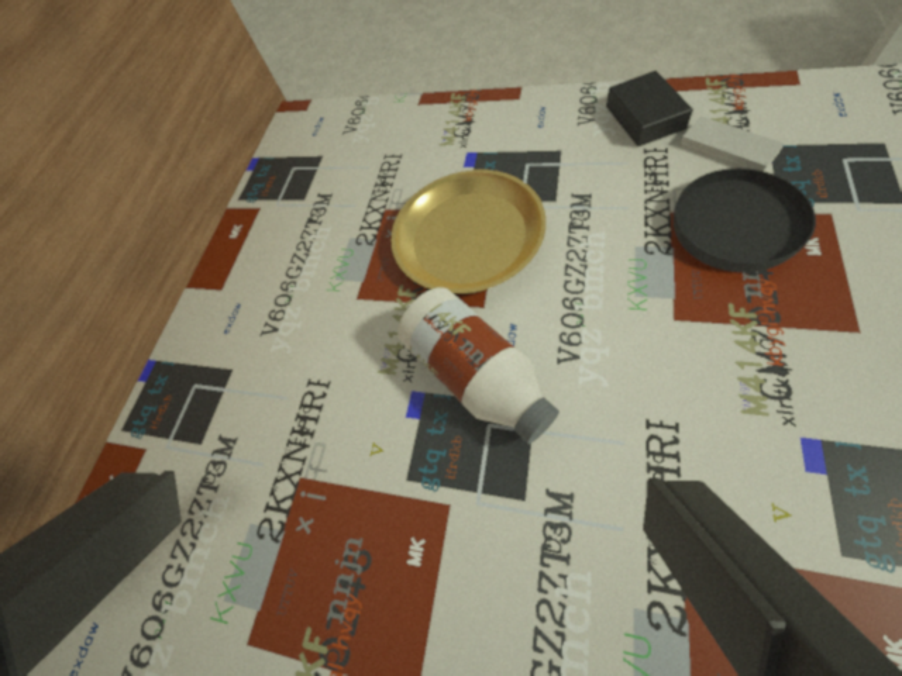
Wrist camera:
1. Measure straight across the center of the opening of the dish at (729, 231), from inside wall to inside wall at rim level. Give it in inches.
approx. 3.8 inches
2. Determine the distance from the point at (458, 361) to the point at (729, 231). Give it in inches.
approx. 9.9 inches
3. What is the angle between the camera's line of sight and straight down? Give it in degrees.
approx. 29°
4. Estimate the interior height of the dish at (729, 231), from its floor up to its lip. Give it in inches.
approx. 0.4 inches
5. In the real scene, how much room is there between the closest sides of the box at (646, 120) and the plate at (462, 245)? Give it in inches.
approx. 4.5 inches
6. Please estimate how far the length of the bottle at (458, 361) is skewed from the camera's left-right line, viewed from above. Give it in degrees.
approx. 48°
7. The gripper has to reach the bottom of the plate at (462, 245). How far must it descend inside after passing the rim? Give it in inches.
approx. 0.5 inches
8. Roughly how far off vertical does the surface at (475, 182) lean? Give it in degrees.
approx. 48°
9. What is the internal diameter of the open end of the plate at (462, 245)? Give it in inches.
approx. 5.2 inches
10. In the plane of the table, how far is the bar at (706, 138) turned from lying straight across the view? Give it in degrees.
approx. 42°
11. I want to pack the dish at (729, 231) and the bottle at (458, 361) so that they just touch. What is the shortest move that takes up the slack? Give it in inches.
approx. 6.5 inches
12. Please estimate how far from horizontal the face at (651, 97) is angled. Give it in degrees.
approx. 0°
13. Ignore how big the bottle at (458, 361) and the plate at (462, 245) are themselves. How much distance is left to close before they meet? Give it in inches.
approx. 0.4 inches
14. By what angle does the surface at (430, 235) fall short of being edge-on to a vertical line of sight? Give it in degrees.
approx. 90°
